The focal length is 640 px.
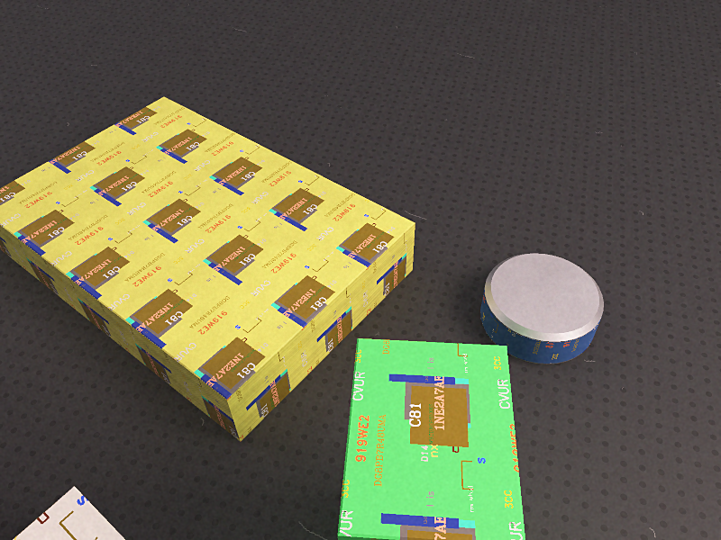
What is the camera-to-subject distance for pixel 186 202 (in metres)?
0.51

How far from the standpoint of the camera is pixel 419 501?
0.758 ft

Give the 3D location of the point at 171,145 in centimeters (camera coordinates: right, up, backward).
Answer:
(-16.6, 11.0, -56.4)

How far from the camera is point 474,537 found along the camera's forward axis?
8.74 inches

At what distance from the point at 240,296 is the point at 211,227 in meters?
0.08

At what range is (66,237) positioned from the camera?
48.7 centimetres

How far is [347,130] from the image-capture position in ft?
2.19

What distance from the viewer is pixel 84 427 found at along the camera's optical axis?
0.44 m

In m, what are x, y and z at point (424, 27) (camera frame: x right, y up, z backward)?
(0.082, 0.310, -0.818)

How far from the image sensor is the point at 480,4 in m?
0.86

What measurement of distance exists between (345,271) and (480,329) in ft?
0.38

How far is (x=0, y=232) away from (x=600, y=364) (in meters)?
0.47

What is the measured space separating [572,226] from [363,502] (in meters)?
0.40

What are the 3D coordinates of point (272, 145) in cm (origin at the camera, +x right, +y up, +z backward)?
(-8.9, 12.7, -65.2)

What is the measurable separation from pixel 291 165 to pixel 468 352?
0.31 metres

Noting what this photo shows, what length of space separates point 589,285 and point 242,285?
9.86 inches

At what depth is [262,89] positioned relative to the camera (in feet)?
2.38

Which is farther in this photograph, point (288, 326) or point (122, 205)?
point (122, 205)

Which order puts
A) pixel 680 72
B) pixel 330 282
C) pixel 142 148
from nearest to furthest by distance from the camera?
pixel 330 282, pixel 142 148, pixel 680 72

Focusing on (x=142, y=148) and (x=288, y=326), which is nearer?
(x=288, y=326)

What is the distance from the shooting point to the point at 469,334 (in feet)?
1.59

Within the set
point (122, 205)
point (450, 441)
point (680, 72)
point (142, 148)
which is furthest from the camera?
point (680, 72)
